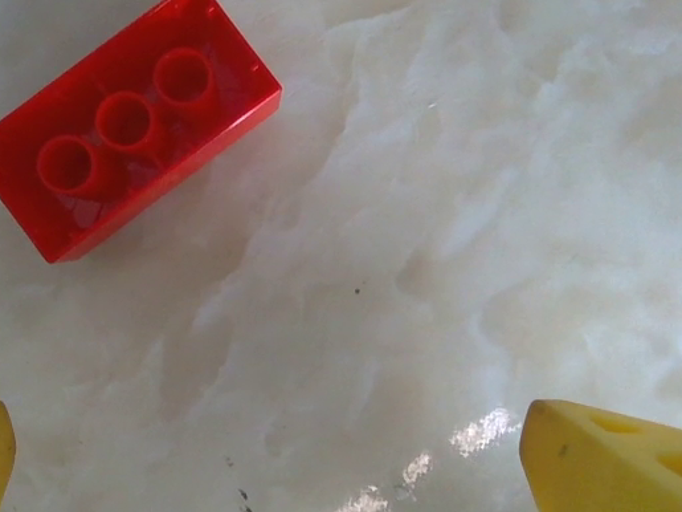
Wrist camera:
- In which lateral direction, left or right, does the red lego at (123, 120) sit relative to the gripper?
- left
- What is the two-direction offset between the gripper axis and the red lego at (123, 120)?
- 3 centimetres left, then 4 centimetres up
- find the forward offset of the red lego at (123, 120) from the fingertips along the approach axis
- approximately 5 centimetres
